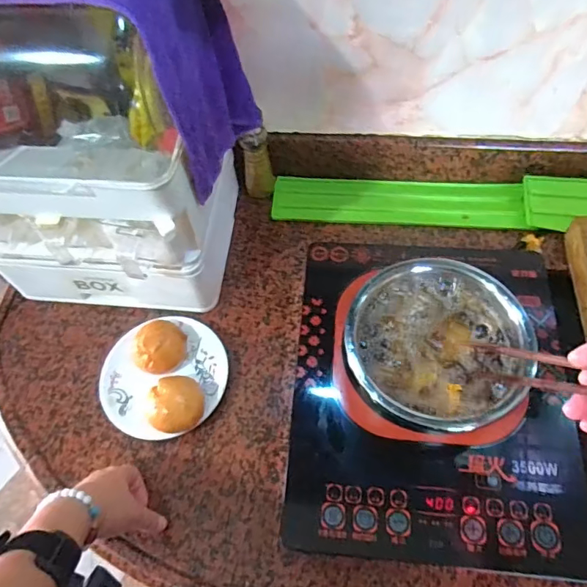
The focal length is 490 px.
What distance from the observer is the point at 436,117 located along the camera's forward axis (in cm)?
68.0

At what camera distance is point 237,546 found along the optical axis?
1.727 ft

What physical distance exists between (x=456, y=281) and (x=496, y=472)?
0.218 meters

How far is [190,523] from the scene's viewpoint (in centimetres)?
54.0

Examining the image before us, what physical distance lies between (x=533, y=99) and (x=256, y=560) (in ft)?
2.161

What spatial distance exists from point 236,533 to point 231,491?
4.3 cm

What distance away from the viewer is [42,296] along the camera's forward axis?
2.307 ft

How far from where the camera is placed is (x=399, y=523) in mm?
512

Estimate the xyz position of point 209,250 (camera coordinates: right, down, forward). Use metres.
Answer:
(-0.111, -0.058, 0.647)

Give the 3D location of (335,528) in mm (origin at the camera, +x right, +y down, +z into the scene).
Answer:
(43, 244, 510)

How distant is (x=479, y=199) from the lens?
0.732 meters

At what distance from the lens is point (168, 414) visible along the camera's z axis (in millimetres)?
547

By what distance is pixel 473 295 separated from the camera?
57.9 centimetres

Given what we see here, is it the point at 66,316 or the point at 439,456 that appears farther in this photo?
the point at 66,316

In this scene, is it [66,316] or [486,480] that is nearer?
[486,480]

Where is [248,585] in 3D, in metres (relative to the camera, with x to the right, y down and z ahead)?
(-0.047, 0.302, 0.507)

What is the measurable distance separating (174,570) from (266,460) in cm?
14.6

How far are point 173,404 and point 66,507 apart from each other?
0.152m

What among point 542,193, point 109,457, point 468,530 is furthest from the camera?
point 542,193

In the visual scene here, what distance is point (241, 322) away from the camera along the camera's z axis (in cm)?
65.8

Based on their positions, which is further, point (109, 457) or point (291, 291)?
point (291, 291)

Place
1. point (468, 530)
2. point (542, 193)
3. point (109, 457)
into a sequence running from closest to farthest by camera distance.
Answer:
point (468, 530) → point (109, 457) → point (542, 193)

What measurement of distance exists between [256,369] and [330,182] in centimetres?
31.6
